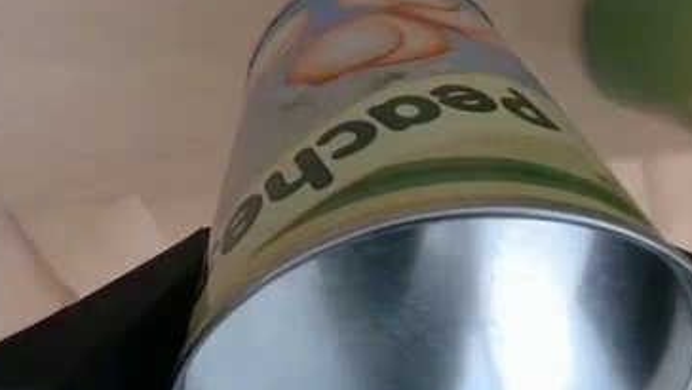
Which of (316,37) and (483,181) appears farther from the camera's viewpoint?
(316,37)

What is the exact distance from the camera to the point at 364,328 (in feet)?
0.262

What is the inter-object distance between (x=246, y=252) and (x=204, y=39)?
0.450 feet

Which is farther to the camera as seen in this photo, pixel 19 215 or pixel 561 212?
pixel 19 215

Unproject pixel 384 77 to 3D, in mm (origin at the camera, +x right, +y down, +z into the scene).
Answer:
(6, -17, 87)

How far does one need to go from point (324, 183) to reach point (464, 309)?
2.5 centimetres

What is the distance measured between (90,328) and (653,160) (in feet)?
0.820

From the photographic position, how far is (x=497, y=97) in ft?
0.275

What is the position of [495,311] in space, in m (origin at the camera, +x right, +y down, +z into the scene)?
(0.019, 0.015, 0.080)

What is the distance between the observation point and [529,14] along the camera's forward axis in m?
0.203

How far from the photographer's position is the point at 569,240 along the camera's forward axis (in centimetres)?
7.5

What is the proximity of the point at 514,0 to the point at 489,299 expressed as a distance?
149 mm

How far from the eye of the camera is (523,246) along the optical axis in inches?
2.97

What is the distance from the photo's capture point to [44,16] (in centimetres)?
18.2

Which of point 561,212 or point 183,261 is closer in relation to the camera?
point 561,212

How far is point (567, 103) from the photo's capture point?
219 millimetres

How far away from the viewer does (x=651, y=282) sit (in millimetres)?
79

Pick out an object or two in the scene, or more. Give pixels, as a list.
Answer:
- peach can (415, 246)
